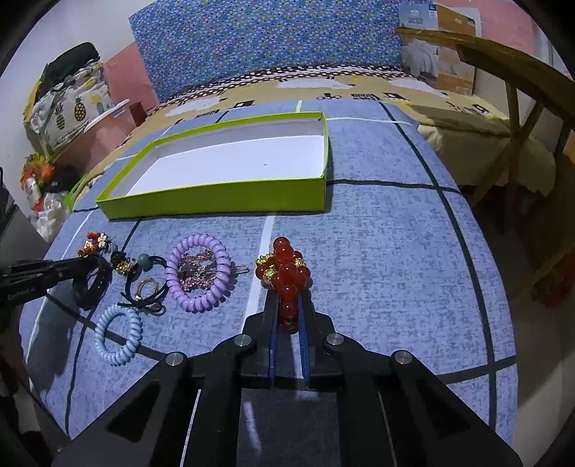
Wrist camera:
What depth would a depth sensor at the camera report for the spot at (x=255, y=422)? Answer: 86 mm.
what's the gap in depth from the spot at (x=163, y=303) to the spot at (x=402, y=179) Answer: 46 mm.
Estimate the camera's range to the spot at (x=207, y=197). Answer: 176 mm.
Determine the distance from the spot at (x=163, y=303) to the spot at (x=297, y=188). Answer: 131 mm.
